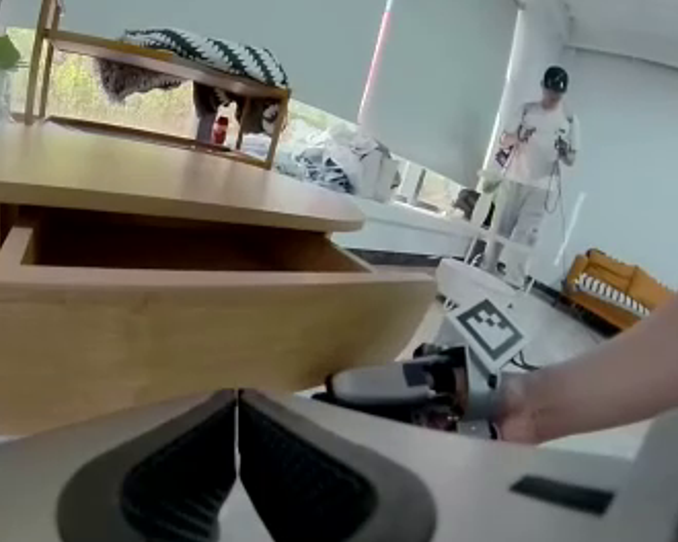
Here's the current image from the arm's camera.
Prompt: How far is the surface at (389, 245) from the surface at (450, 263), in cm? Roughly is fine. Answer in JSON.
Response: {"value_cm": 40}

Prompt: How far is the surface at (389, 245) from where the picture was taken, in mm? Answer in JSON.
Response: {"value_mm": 2020}

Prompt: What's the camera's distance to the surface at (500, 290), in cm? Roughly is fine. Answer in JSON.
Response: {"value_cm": 166}

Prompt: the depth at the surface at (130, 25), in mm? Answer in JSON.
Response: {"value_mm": 724}

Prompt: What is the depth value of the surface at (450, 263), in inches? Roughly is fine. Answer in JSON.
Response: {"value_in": 71}

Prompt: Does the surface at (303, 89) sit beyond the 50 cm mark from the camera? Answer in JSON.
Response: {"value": true}

